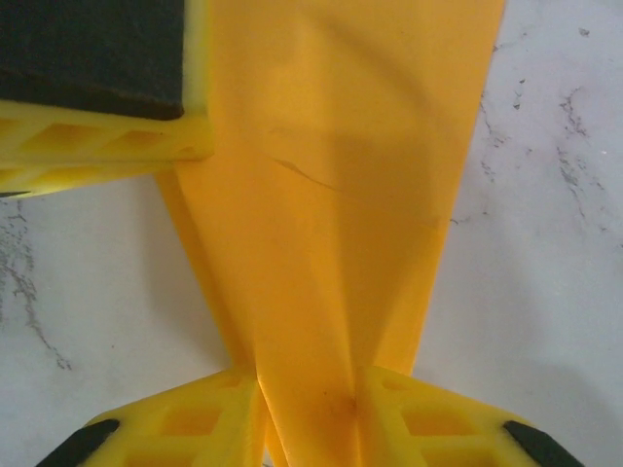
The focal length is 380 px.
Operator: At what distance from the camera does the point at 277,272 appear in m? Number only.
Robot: 0.101
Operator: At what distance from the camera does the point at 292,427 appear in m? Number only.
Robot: 0.092
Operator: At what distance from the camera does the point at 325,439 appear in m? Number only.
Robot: 0.093
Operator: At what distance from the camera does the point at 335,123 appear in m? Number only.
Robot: 0.113
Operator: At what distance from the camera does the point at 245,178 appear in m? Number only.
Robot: 0.105
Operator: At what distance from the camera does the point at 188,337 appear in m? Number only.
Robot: 0.097
